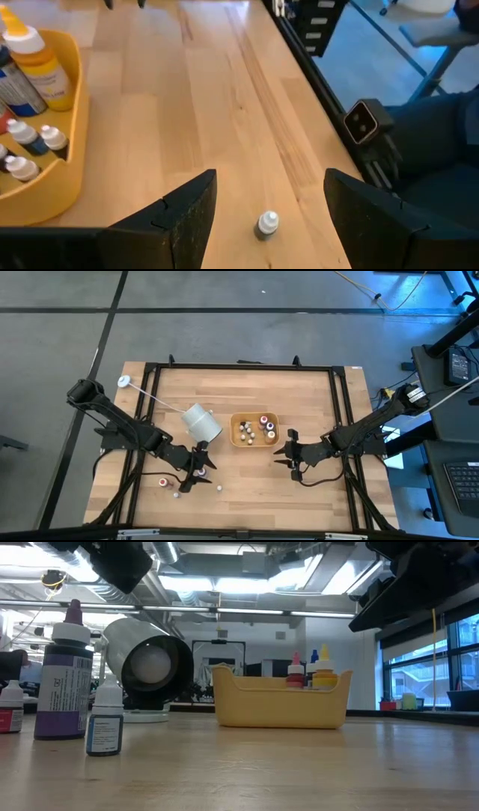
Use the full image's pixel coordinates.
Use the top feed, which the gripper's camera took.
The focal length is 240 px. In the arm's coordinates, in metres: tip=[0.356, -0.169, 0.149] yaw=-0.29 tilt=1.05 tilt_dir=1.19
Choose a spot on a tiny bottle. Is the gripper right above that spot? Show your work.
Tiny bottle: pixel (266, 223)
Going straight down, the gripper lands at: (226, 262)
Gap right in the image ≈ 0.033 m
Gap up in the image ≈ 0.026 m
Image right, in the arm's axes = (cos(yaw), sin(yaw)) = (cos(-0.29), sin(-0.29)) = (0.958, -0.286)
Image up, in the arm's axes = (-sin(yaw), cos(yaw)) = (0.286, 0.958)
Move = gap right × image right + gap up × image up = 0.033 × (0.958, -0.286) + 0.026 × (0.286, 0.958) = (0.039, 0.015) m
New position = tip + move = (0.356, -0.169) + (0.039, 0.015) = (0.395, -0.154) m
Distance to move = √(0.039² + 0.015²) = 0.042 m
Lined up (within 0.02 m)? 0.042 ≥ 0.02, so no
